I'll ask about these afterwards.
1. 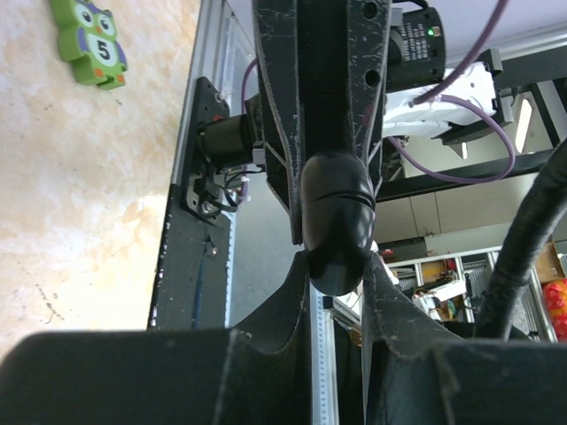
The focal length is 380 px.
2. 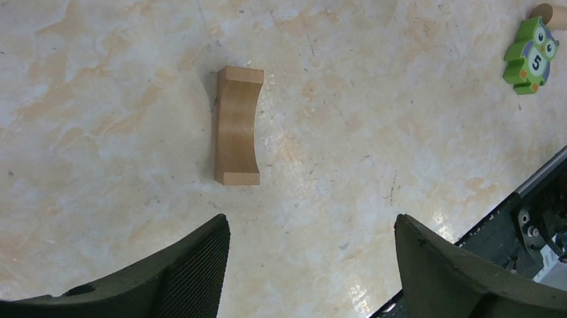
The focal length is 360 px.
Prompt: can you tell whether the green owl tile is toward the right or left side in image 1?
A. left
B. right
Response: A. left

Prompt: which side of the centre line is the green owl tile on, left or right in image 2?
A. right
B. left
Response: A. right

